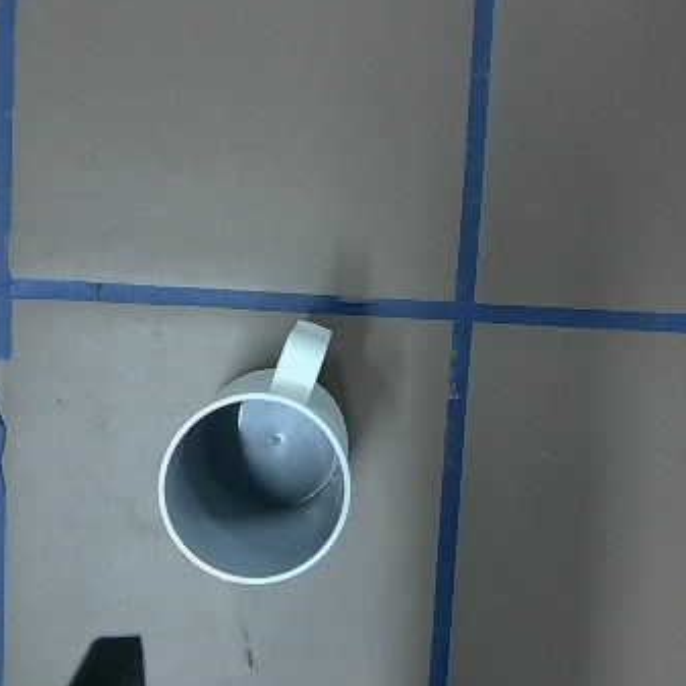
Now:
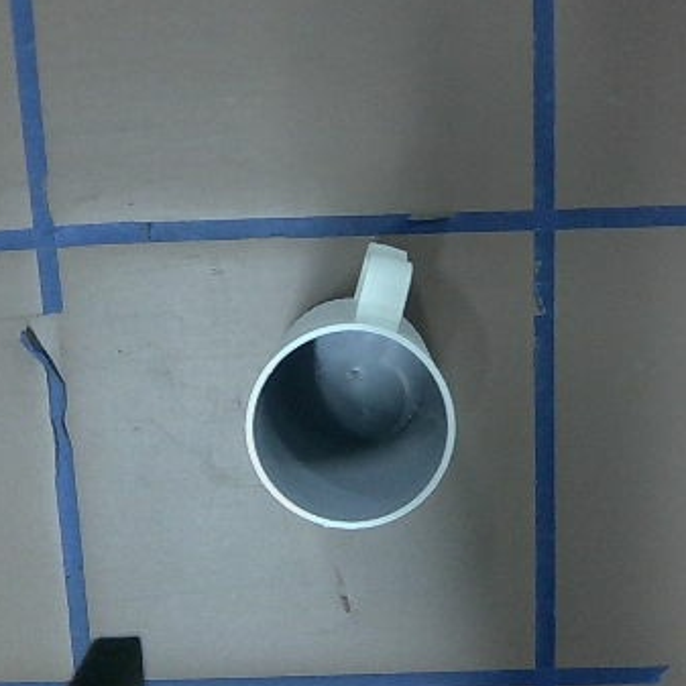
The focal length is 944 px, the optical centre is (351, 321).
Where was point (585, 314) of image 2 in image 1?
[494, 403]
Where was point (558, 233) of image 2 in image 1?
[475, 325]
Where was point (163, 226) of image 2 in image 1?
[112, 288]
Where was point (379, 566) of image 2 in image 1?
[285, 625]
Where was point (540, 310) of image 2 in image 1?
[454, 395]
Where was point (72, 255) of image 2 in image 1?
[25, 307]
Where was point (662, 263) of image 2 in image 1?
[568, 362]
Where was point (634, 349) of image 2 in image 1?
[537, 439]
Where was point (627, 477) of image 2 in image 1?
[524, 559]
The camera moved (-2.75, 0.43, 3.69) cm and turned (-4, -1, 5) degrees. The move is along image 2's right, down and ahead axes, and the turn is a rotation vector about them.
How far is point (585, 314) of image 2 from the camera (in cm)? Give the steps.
Same point in image 1: (494, 403)
Lens distortion: small
With the camera's turn undone = (494, 403) rotated by (4, 1, -5) degrees = (514, 324)
Shift in x = 514 − 585 = -71 px
Pixels from centre = 514 − 351 = 163 px
Depth = (focal length × move right − pixels from centre × move ahead) / shift = (944 × (-2.75) − 163 × 3.69) / (-71) = (-2596 − 601.47) / (-71) = -3197.47 / (-71) = 45.0 cm
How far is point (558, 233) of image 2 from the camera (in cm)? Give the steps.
Same point in image 1: (475, 325)
Lens distortion: small
With the camera's turn undone = (475, 325) rotated by (4, 1, -5) degrees = (489, 247)
Shift in x = 489 − 558 = -69 px
Pixels from centre = 489 − 351 = 138 px
Depth = (focal length × move right − pixels from centre × move ahead) / shift = (944 × (-2.75) − 138 × 3.69) / (-69) = (-2596 − 509.22) / (-69) = -3105.22 / (-69) = 45.0 cm
